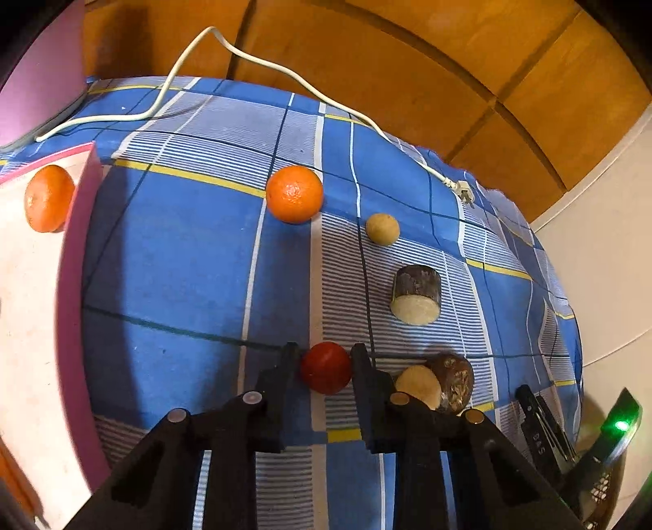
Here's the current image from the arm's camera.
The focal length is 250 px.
Coming at the halved brown fruit at (435, 385) from the side opposite the round orange citrus at (294, 193): is that the right or left in the camera image?
Right
After turning the picture upside down, would the round orange citrus at (294, 193) end up nearer the bottom edge than the halved brown fruit at (435, 385)?
Yes
A tight bounding box around the halved brown fruit at (435, 385) must grow to also include the round orange citrus at (294, 193). Which side edge has to be pushed outward, the left or right one?
Left
